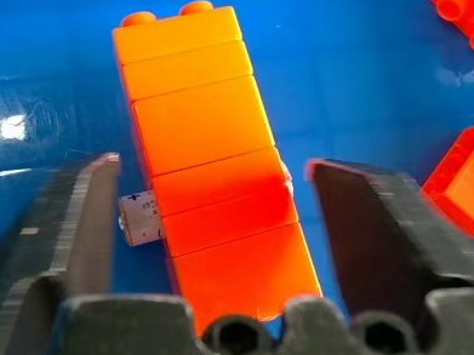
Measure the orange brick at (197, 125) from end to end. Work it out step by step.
Actual span: about 3.1 cm
Edges: (141, 140), (263, 108)
Span in pixels = sqrt((263 - 141)^2 + (140 - 108)^2) = 126 px
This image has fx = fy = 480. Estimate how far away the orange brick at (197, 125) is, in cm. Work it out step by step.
Depth = focal length * actual span / span in pixels = 480 * 3.1 / 126 = 11.8 cm
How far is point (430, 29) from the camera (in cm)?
16.9
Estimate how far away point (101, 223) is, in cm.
9.7
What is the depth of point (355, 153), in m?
0.15
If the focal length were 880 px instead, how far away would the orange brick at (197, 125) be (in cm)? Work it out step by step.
Depth = focal length * actual span / span in pixels = 880 * 3.1 / 126 = 21.7 cm
